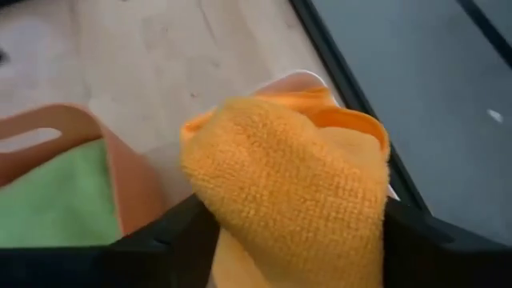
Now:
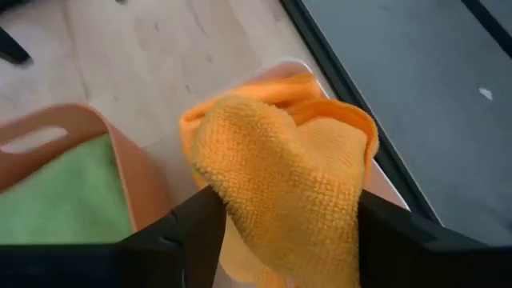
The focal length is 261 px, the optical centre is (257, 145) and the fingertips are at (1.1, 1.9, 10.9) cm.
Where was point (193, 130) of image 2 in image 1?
[192, 139]
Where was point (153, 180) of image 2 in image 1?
[148, 188]
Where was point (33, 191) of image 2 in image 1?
[19, 194]
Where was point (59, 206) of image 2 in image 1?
[46, 210]
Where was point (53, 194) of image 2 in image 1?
[40, 198]
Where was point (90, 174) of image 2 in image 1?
[82, 178]
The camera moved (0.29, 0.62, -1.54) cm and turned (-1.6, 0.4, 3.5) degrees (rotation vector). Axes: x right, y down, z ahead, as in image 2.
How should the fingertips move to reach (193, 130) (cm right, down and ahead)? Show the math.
Same point in image 1: (192, 139)
Lens distortion: small
With the camera's turn undone = (192, 139) rotated by (1.6, -0.4, -3.5) degrees = (190, 136)
Disparity in y = 136 - 130 = 6 px, too small to triangulate
Depth by eye ≈ 24.0 cm
Right of the camera = (x - centre x) × depth / focal length = (193 - 257) × 24.0 / 261 = -5.9 cm
Down from the camera = (y - centre y) × depth / focal length = (130 - 145) × 24.0 / 261 = -1.4 cm
Offset = (right, down, depth) - fingertips = (-5.9, -1.4, 24.0) - (1.1, 1.9, 10.9) = (-7.0, -3.3, 13.1) cm
Would the fingertips close on that exact spot? no
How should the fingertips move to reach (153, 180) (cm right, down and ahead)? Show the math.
Same point in image 1: (148, 188)
Lens distortion: small
With the camera's turn undone = (148, 188) rotated by (1.6, -0.4, -3.5) degrees = (149, 187)
Disparity in y = 187 - 180 = 7 px, too small to triangulate
Depth by eye ≈ 27.0 cm
Right of the camera = (x - centre x) × depth / focal length = (153 - 257) × 27.0 / 261 = -10.8 cm
Down from the camera = (y - centre y) × depth / focal length = (180 - 145) × 27.0 / 261 = 3.6 cm
Offset = (right, down, depth) - fingertips = (-10.8, 3.6, 27.0) - (1.1, 1.9, 10.9) = (-11.9, 1.7, 16.1) cm
Would the fingertips close on that exact spot? no
